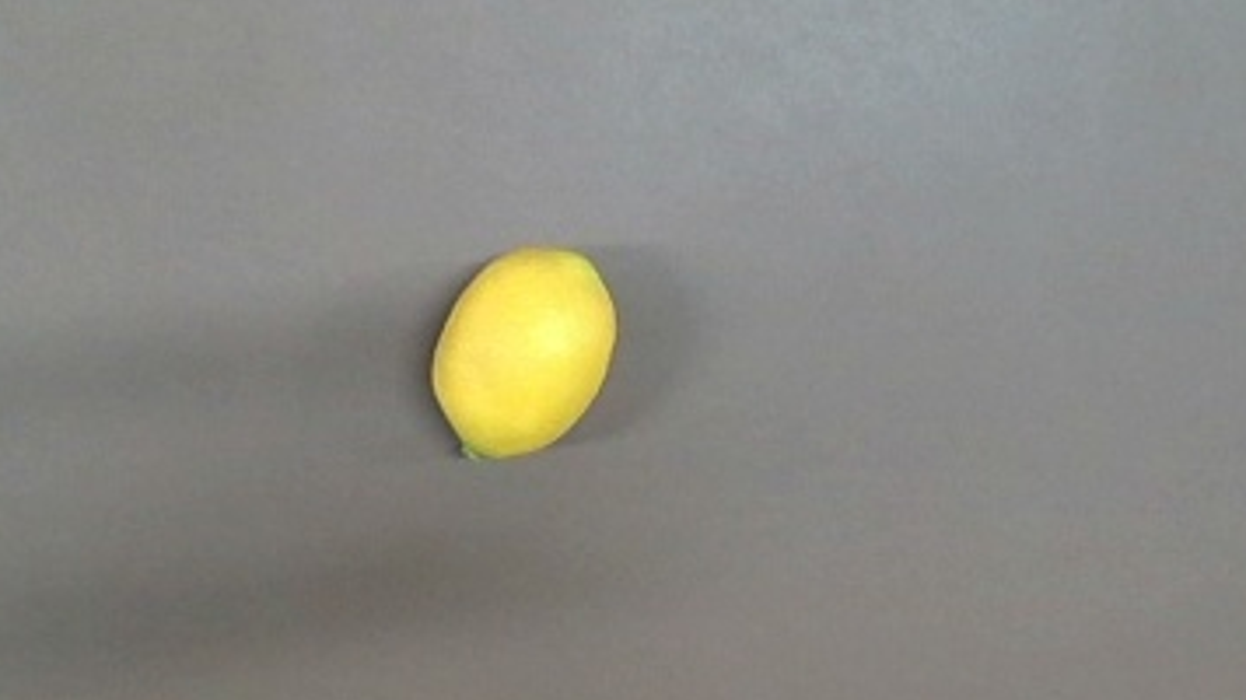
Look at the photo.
Measured across, the lemon comes to seven centimetres.
In camera coordinates, the lemon has a depth of forty-nine centimetres.
